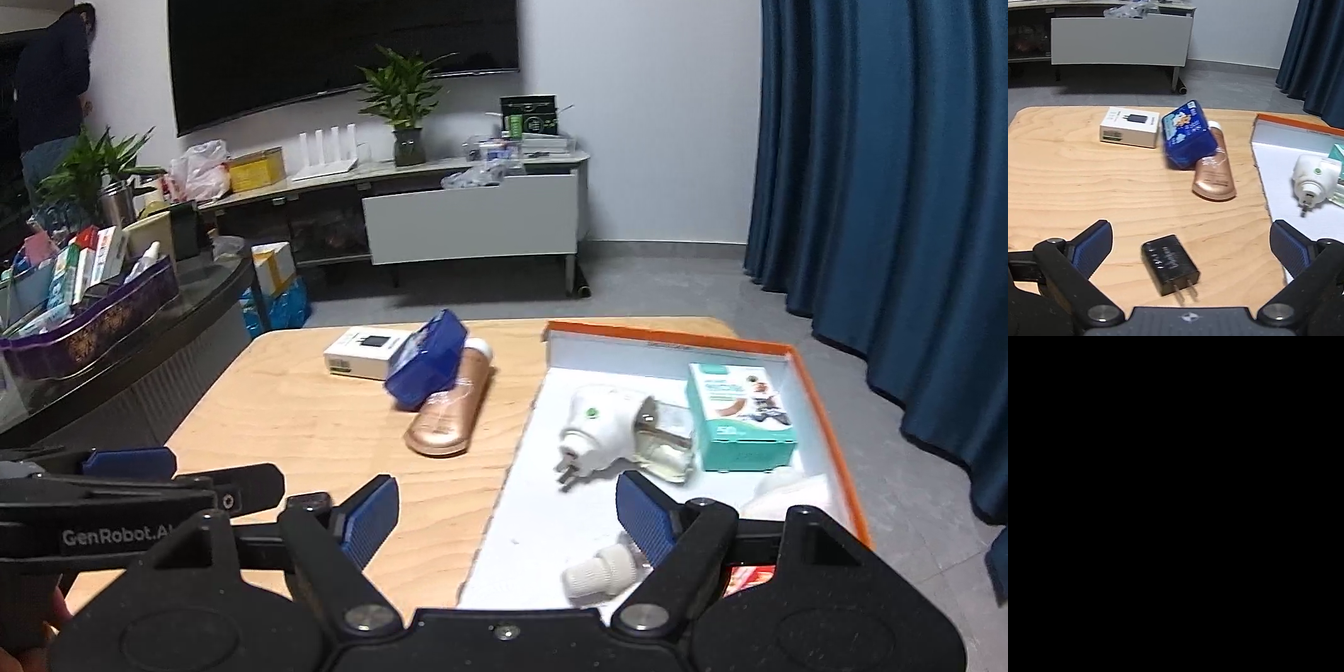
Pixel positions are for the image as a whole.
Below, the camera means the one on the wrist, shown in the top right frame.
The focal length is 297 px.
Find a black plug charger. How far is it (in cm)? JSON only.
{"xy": [1172, 265], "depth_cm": 22.7}
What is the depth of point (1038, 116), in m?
0.42
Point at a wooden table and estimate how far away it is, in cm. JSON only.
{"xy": [1066, 187], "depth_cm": 30.5}
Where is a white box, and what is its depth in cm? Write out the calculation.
Pixel: (1130, 125)
Opposite edges: (1101, 122), (1158, 130)
Span in pixels = √((1158 − 1101)² + (130 − 122)²) = 58 px
Real span ≈ 7.8 cm
Distance from the camera = focal length × real span ÷ span in pixels = 297 × 7.8 ÷ 58 = 39.9 cm
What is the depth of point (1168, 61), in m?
1.27
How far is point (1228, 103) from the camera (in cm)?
149.6
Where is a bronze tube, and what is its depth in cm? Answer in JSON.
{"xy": [1215, 175], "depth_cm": 34.2}
